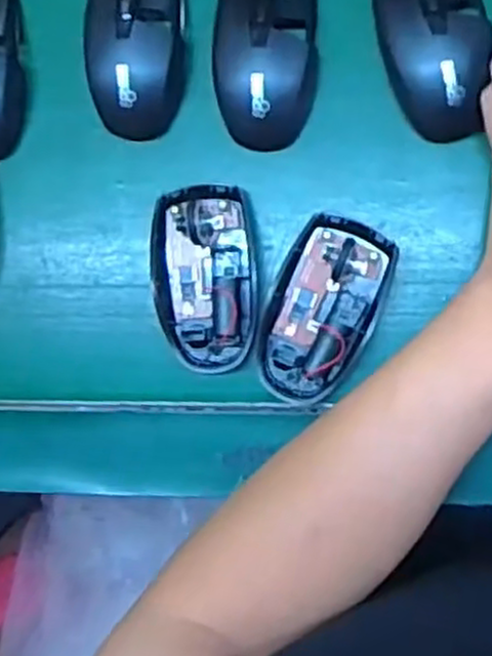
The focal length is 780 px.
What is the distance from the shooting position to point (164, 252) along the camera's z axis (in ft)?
1.50

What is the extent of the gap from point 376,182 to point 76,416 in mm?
224

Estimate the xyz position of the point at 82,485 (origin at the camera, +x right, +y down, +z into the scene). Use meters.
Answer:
(-0.098, 0.095, 0.474)

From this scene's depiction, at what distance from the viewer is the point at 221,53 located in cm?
43.4

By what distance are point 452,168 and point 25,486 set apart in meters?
0.32

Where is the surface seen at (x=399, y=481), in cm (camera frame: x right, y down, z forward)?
(7.6, 7.6, 38.5)

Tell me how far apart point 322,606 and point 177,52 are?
1.027 ft

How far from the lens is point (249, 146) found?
1.469 ft

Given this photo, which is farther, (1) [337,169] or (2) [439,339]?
(1) [337,169]

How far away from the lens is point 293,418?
452 millimetres

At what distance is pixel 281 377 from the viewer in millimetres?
445

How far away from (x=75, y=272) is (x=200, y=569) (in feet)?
0.63

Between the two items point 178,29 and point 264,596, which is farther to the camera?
point 178,29

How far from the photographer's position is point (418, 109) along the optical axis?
42.1 centimetres

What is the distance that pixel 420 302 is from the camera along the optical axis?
1.436ft

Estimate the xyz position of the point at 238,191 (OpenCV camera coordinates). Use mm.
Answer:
(-4, -78, 449)

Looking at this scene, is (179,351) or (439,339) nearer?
(439,339)

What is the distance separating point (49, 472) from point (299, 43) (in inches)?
11.32

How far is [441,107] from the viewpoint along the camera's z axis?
41.5cm

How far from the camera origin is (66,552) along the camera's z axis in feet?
2.98

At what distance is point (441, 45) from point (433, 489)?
230 mm
